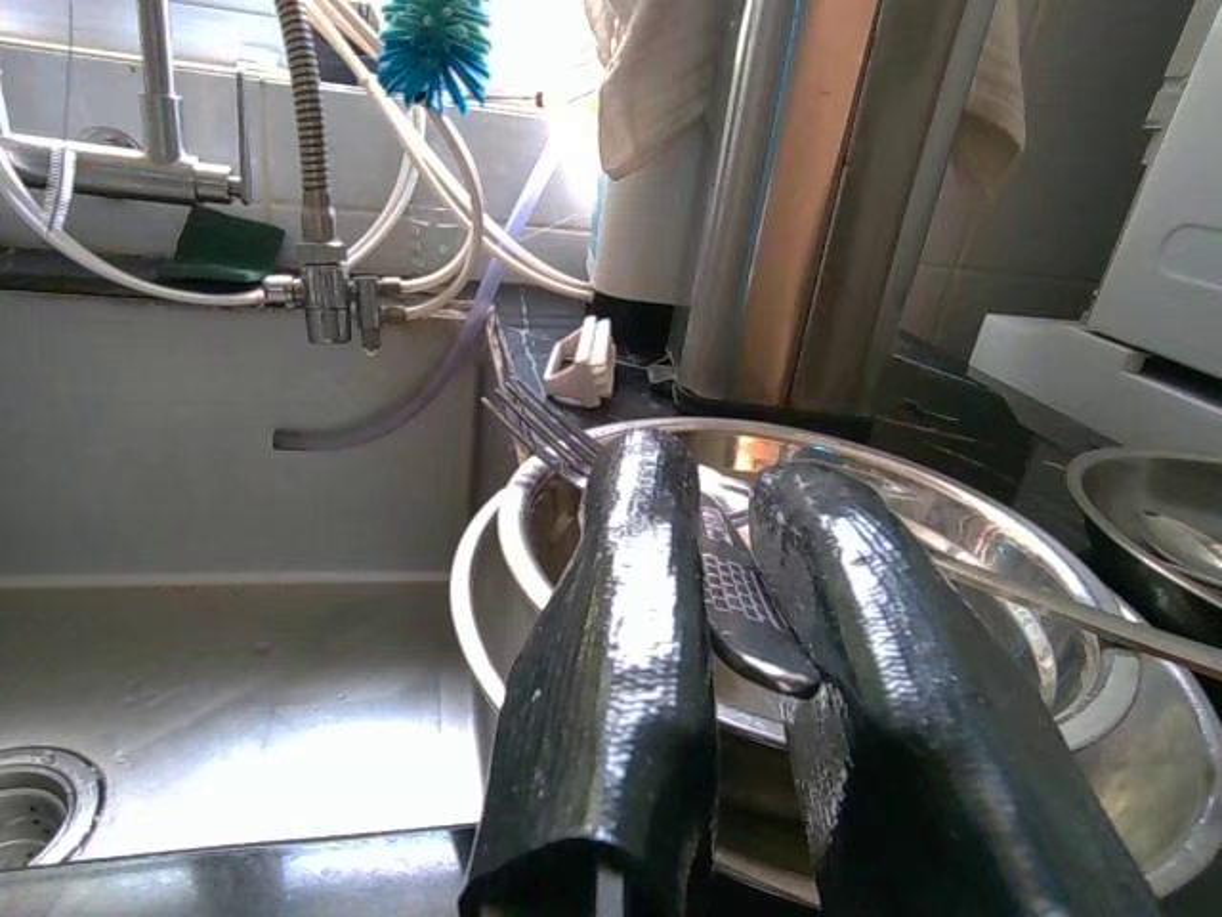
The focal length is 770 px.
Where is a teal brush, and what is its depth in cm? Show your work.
Position in the image: (434, 39)
Edge pixels: (382, 56), (485, 56)
Apparent size = 485 − 382 = 103 px
Real size ≈ 5.2 cm
Distance from the camera = focal length × real size / apparent size = 770 × 5.2 / 103 = 38.9 cm
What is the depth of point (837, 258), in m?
0.374
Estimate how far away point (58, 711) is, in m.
0.480
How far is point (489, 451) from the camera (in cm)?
54.6
